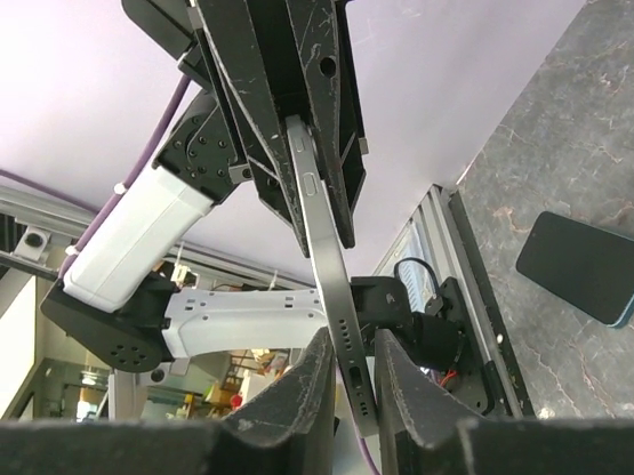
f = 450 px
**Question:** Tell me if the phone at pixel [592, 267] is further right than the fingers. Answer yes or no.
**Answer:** yes

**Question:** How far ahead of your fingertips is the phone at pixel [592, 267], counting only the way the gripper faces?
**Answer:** 0.17 meters

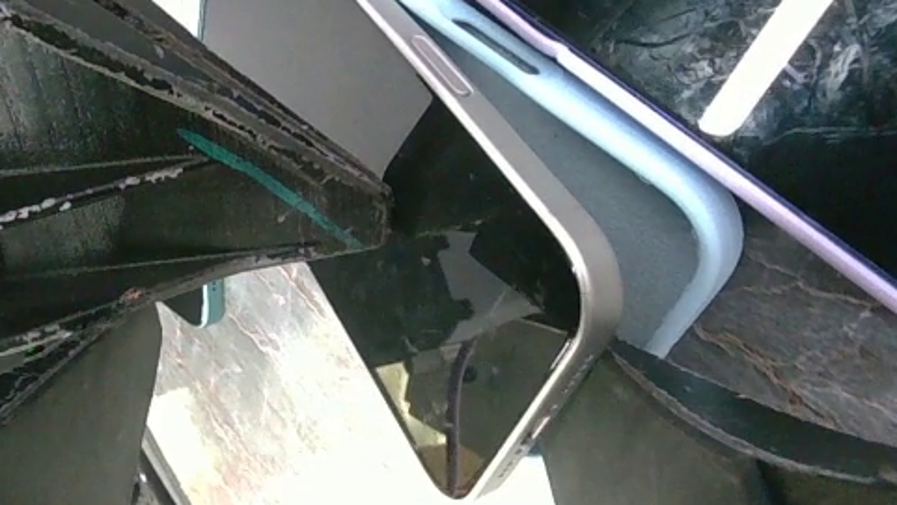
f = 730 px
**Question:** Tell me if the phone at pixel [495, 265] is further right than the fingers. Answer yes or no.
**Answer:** yes

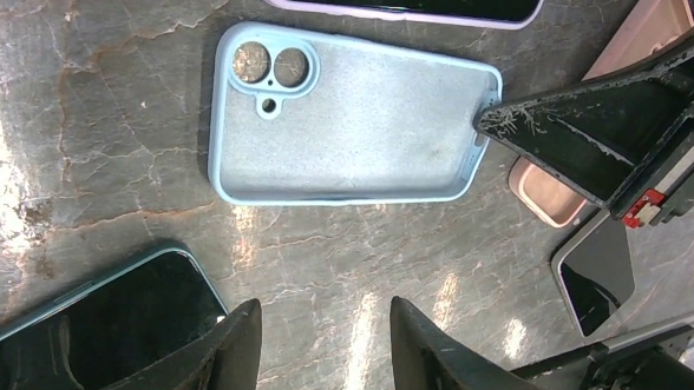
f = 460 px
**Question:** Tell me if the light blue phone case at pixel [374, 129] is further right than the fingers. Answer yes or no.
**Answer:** yes

